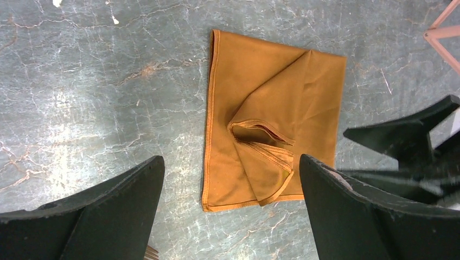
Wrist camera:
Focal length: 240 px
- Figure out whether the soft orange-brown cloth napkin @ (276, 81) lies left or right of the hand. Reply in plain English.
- To reach the soft orange-brown cloth napkin, the hand has to go right.
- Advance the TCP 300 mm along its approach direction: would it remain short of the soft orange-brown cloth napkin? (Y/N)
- N
